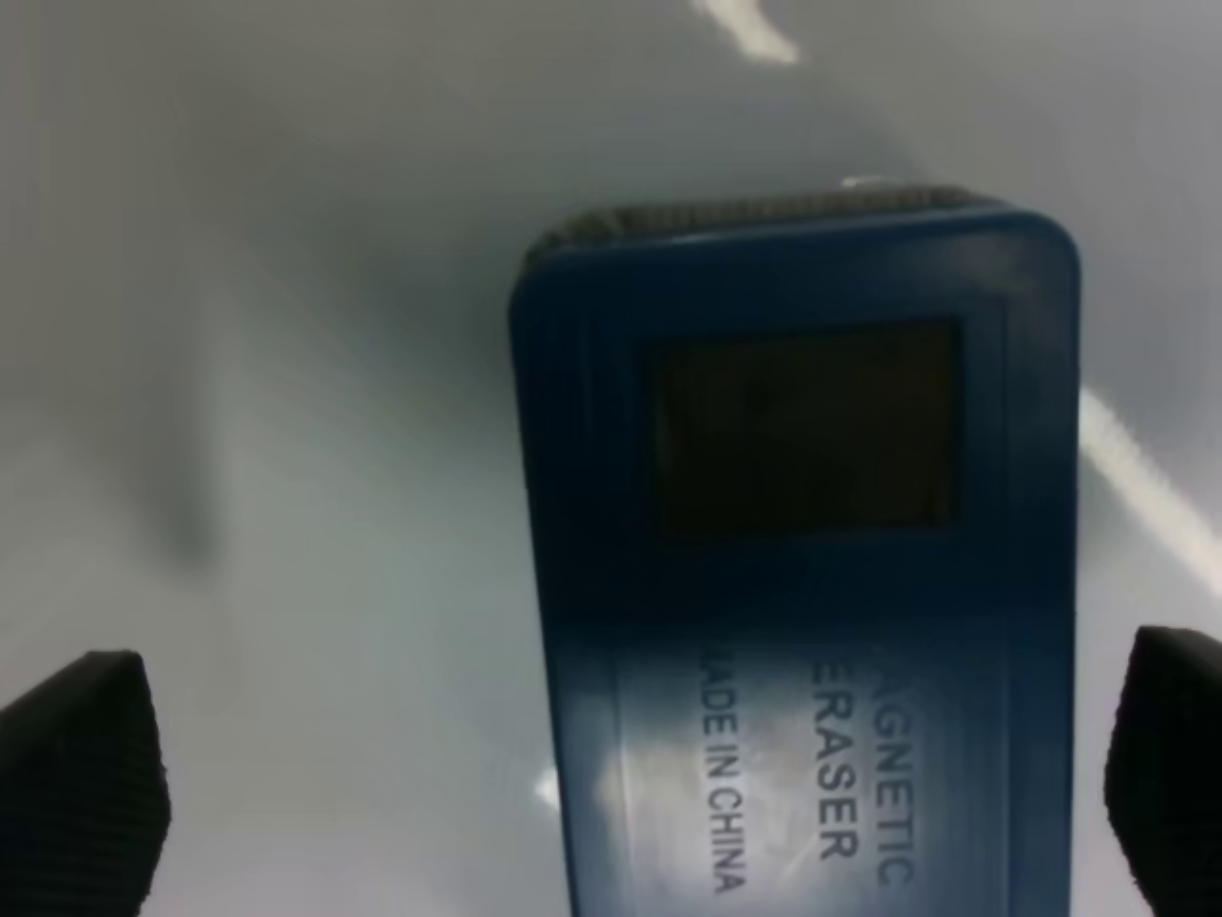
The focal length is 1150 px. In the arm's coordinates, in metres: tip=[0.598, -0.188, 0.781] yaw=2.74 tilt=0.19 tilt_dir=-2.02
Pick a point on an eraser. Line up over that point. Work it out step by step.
Eraser: at (823, 574)
Where the gripper would land: (634, 611)
Error right in the image ≈ 0.017 m
Error up in the image ≈ 0.020 m
Image right, in the arm's axes = (cos(yaw), sin(yaw)) = (cos(2.74), sin(2.74)) = (-0.920, 0.391)
Image up, in the arm's axes = (-sin(yaw), cos(yaw)) = (-0.391, -0.920)
Move = error right * image right + error up * image up = 0.017 * (-0.920, 0.391) + 0.020 * (-0.391, -0.920) = (-0.023, -0.012) m
Target = tip + move = (0.598, -0.188) + (-0.023, -0.012) = (0.575, -0.200) m
Length of the move = sqrt((-0.023)^2 + (-0.012)^2) = 0.026 m
Lined up to begin with (within 0.02 m)? 0.026 >= 0.02, so no
